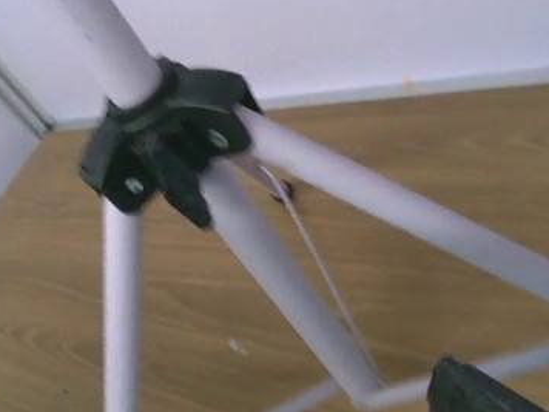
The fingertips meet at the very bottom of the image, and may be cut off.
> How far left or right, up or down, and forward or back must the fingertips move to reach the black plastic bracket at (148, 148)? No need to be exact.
18 millimetres left, then 3 millimetres up, then 99 millimetres forward.
